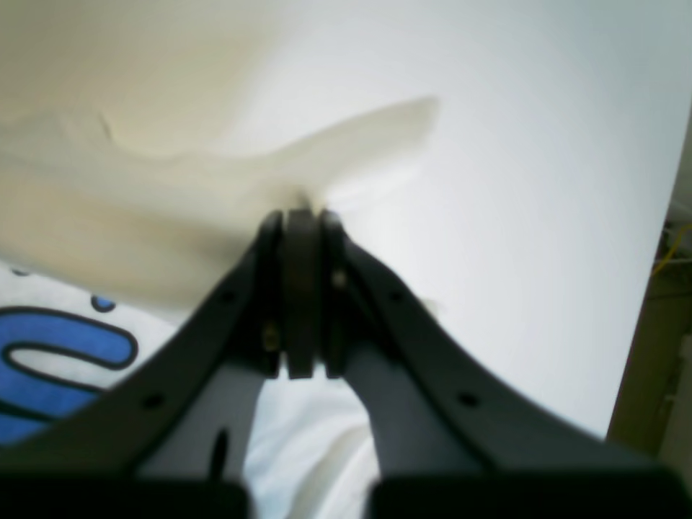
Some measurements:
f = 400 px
What is the depth value of the surface at (x=650, y=369)? Report lengths in centimeters.
Answer: 132.9 cm
Which of these two is further from the camera: the surface at (x=201, y=112), the surface at (x=123, y=419)?
Answer: The surface at (x=201, y=112)
Which one's further back, the surface at (x=40, y=73) or the surface at (x=530, y=223)?
Answer: The surface at (x=530, y=223)
Check whether the distance from the camera to the surface at (x=441, y=30) is below 40 cm.
Answer: Yes
